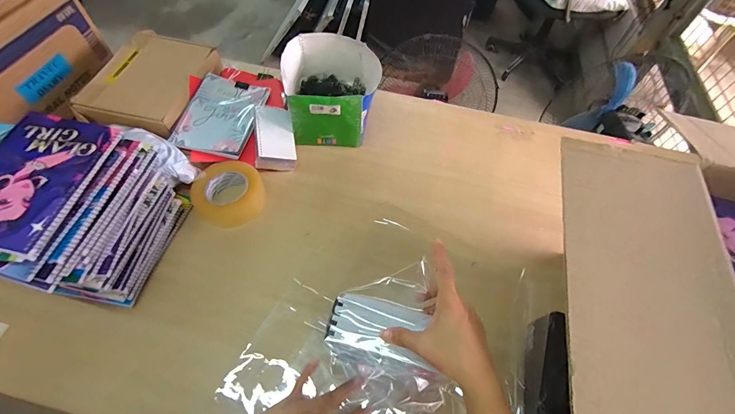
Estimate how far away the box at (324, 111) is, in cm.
76.9
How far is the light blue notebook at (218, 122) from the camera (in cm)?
74.4
